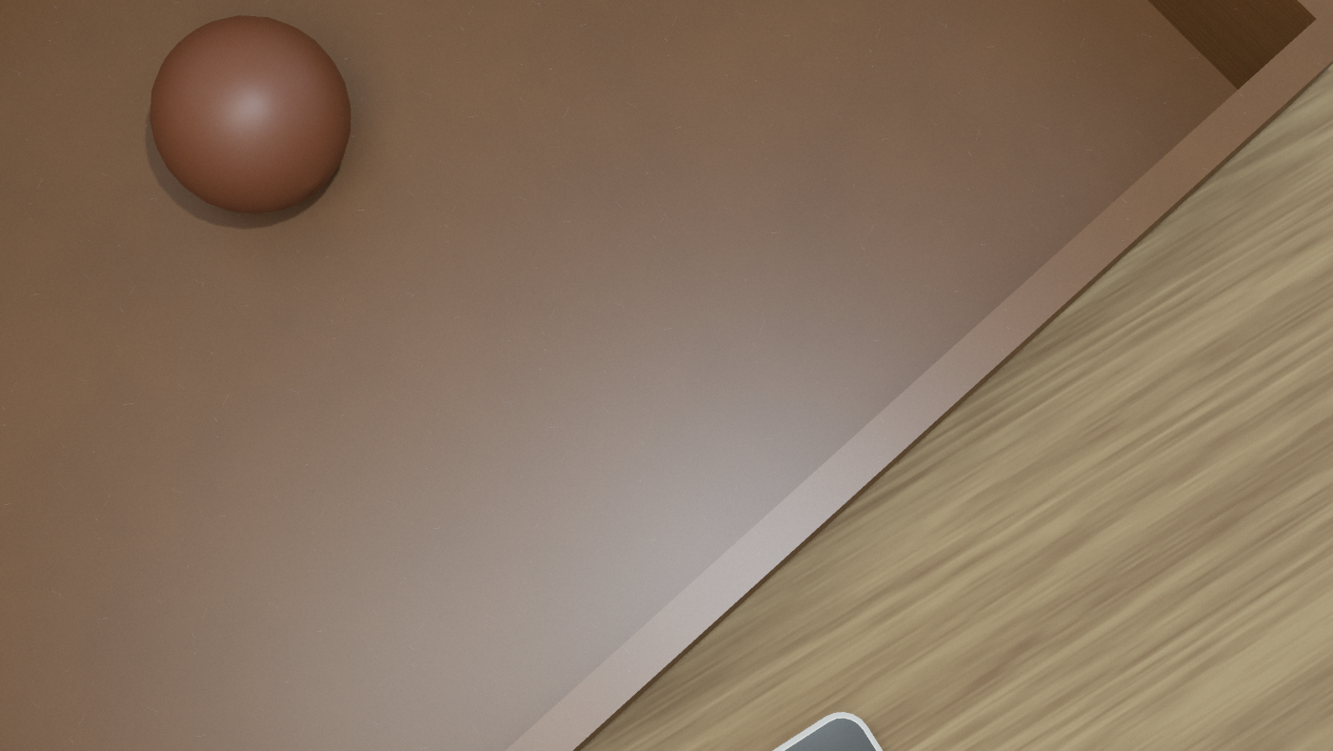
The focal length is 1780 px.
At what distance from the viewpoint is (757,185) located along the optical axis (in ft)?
2.096

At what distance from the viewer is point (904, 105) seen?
645 mm

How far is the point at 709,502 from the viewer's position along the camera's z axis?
2.023 feet

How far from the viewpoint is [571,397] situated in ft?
2.045

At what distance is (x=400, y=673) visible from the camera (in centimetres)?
60.5

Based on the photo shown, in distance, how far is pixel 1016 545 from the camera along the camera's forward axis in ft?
2.025

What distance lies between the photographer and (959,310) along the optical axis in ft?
2.068

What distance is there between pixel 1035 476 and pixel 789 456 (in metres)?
0.086

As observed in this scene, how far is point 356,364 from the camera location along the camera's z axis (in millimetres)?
625

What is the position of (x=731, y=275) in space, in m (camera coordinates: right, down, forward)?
(0.023, -0.035, 0.632)

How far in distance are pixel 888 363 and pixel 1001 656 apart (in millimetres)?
108

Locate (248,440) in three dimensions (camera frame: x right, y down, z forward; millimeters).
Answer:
(-145, 23, 620)

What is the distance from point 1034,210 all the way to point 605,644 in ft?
0.710

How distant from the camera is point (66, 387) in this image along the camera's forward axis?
0.623 m

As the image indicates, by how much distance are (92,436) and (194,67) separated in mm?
136

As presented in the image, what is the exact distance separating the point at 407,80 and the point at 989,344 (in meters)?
0.236

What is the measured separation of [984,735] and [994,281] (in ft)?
0.517

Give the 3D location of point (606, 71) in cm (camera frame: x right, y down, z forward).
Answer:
(-2.2, -11.0, 64.7)
